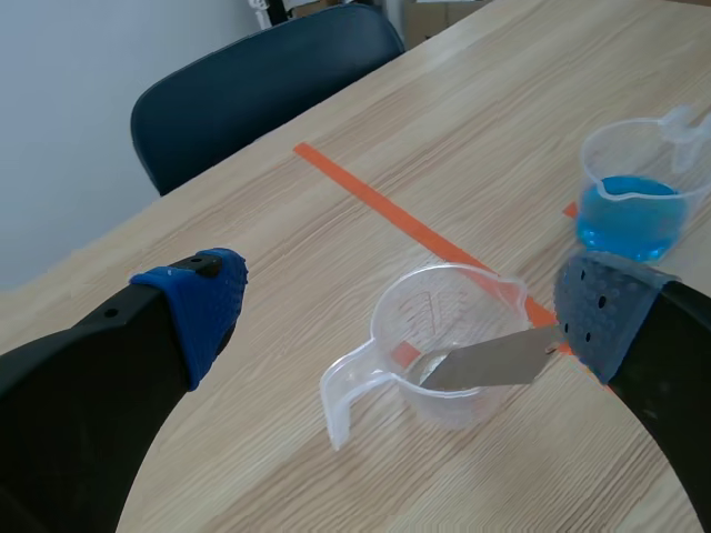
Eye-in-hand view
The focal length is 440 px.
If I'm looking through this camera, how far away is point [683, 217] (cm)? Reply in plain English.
The depth of point [683, 217] is 31.4 cm.
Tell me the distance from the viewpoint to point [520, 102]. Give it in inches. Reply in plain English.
In this image, the depth of point [520, 102] is roughly 21.3 in.
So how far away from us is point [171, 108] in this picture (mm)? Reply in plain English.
Point [171, 108] appears at a camera distance of 618 mm.
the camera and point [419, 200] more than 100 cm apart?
no
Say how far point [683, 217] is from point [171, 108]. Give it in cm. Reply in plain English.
From point [683, 217] to point [171, 108] it is 62.0 cm.
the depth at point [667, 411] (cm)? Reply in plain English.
From the viewpoint of this photo, point [667, 411] is 8.3 cm away.
